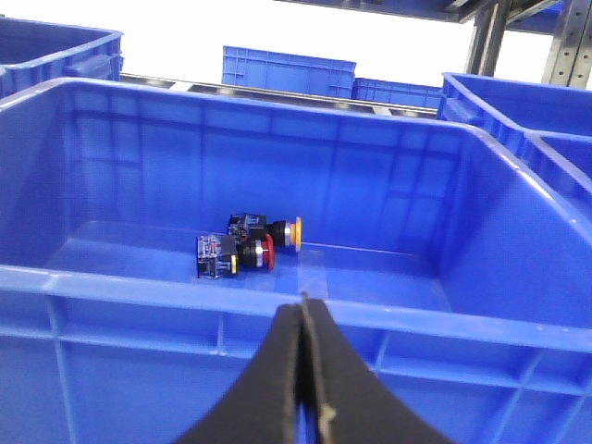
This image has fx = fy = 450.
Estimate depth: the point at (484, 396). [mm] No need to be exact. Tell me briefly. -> 210 mm, roughly.
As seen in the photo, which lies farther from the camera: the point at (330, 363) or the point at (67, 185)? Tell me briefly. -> The point at (67, 185) is the more distant one.
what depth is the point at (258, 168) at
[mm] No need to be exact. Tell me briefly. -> About 489 mm from the camera.
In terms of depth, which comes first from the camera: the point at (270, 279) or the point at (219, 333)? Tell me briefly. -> The point at (219, 333), it seems.
